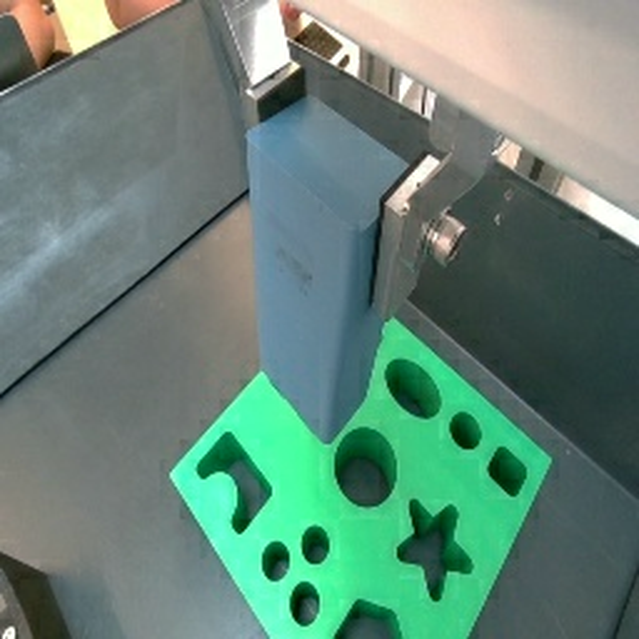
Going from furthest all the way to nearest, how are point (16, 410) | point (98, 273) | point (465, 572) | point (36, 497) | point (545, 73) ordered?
point (98, 273) > point (16, 410) > point (36, 497) > point (465, 572) > point (545, 73)

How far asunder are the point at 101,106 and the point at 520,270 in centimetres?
50.2

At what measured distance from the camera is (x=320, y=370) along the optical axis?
0.499 feet

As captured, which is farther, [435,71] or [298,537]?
[298,537]

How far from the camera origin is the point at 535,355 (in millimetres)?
378

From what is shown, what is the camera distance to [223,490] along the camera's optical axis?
0.32 m

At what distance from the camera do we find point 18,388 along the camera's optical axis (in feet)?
1.42

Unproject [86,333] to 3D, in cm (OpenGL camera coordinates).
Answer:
(-27.2, -1.3, -46.5)

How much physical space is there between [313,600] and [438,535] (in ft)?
0.38

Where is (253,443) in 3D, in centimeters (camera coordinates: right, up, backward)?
(-5.1, -8.1, -34.0)

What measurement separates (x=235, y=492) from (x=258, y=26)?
26.9 cm

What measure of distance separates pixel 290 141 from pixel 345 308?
0.144ft

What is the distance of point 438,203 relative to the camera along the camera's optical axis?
0.11m

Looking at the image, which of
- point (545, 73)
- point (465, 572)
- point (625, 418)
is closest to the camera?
point (545, 73)

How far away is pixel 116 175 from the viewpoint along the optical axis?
1.598 feet

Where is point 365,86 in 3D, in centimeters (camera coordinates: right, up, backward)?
(5.9, 19.5, -43.2)

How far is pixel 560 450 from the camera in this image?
376 mm

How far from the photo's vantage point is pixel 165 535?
0.35 m

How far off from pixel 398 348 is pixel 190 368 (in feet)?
0.75

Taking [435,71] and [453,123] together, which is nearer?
[435,71]

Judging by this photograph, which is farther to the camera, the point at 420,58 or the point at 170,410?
the point at 170,410

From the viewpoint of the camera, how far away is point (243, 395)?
1.188ft

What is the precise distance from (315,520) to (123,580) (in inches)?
7.07
